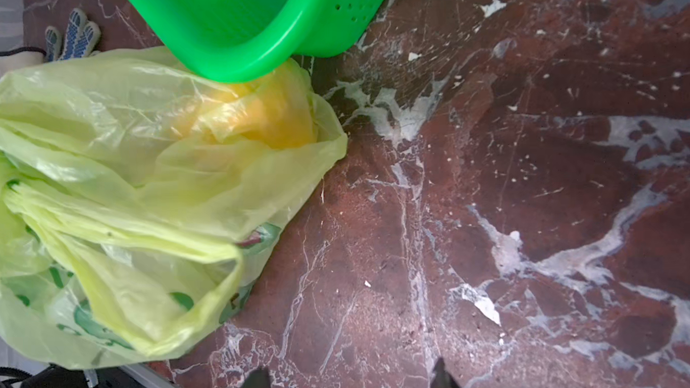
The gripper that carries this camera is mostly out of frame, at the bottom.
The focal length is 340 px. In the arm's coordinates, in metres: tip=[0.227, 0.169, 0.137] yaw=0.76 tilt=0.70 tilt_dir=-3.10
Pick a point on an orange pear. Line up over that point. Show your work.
Orange pear: pixel (259, 119)
Spot straight below the gripper: (465, 273)
Error right in the image: about -0.100 m
Error up in the image: about 0.084 m
Image right, in the arm's axes = (cos(yaw), sin(yaw)) = (cos(0.76), sin(0.76)) = (0.725, 0.689)
Image up, in the arm's axes = (-sin(yaw), cos(yaw)) = (-0.689, 0.725)
Move = error right * image right + error up * image up = -0.100 * (0.725, 0.689) + 0.084 * (-0.689, 0.725) = (-0.130, -0.008) m
Goal = tip + move = (0.227, 0.169) + (-0.130, -0.008) = (0.097, 0.161) m
Distance to move = sqrt((-0.130)^2 + (-0.008)^2) = 0.130 m
Lined up before the move (within 0.02 m)? 0.130 >= 0.02, so no
